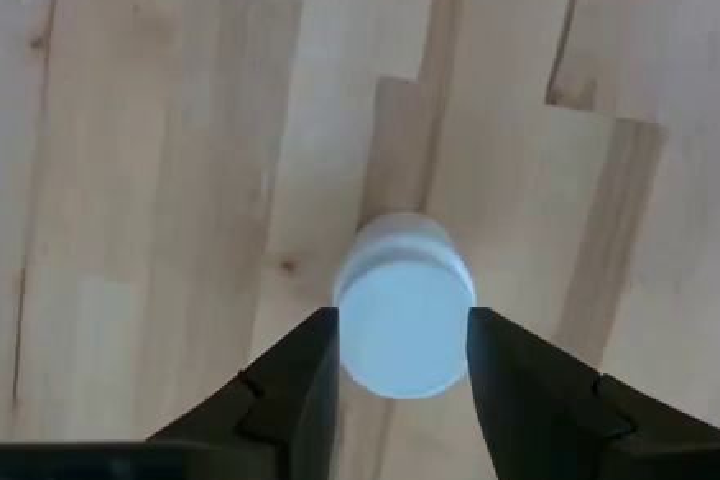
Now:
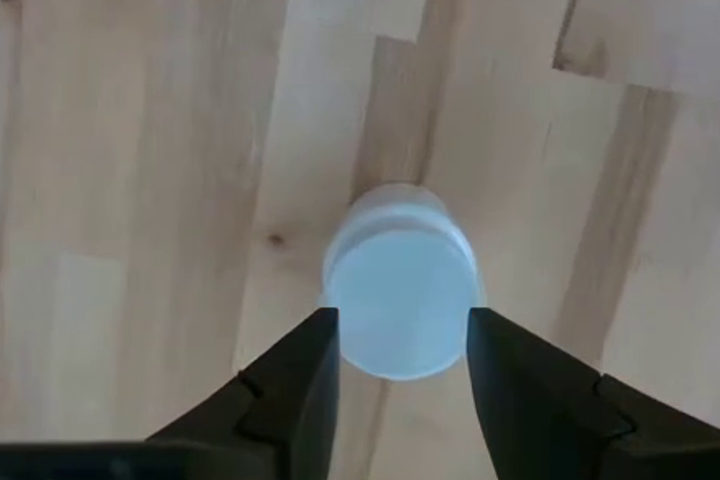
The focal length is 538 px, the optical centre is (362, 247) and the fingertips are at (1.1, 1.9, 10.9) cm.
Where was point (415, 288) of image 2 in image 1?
[418, 314]
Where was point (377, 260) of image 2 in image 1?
[383, 290]
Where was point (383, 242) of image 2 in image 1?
[389, 271]
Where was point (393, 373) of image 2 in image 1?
[398, 393]
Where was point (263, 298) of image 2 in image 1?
[275, 322]
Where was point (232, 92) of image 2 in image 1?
[245, 128]
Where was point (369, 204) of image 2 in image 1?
[376, 232]
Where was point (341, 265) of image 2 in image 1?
[349, 292]
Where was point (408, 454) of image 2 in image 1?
[413, 471]
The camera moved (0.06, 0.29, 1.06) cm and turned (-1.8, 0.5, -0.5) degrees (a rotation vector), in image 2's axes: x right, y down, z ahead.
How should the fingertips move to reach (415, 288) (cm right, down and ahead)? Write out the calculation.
Same point in image 1: (418, 314)
Lens distortion: small
Without the rotation = (418, 314) rotated by (1.8, -0.5, 0.5) degrees = (413, 297)
Disparity in y = 297 - 288 = 9 px, too small to triangulate
Depth ~ 11.6 cm
Right of the camera = (x - centre x) * depth / focal length = (415 - 362) * 11.6 / 538 = 1.1 cm
Down from the camera = (y - centre y) * depth / focal length = (288 - 247) * 11.6 / 538 = 0.9 cm
From the fingertips = (right, down, depth) - fingertips = (1.1, 0.9, 11.6) - (1.1, 1.9, 10.9) = (0.0, -1.0, 0.7) cm
Between the fingers? maybe
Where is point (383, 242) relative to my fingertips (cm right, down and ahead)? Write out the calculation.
Same point in image 1: (389, 271)
Lens distortion: small, but the shift is too small to rely on once the turn is undone
Depth ~ 11.4 cm
Right of the camera = (x - centre x) * depth / focal length = (383 - 362) * 11.4 / 538 = 0.4 cm
Down from the camera = (y - centre y) * depth / focal length = (242 - 247) * 11.4 / 538 = -0.1 cm
From the fingertips = (right, down, depth) - fingertips = (0.4, -0.1, 11.4) - (1.1, 1.9, 10.9) = (-0.7, -2.0, 0.5) cm
Between the fingers? maybe
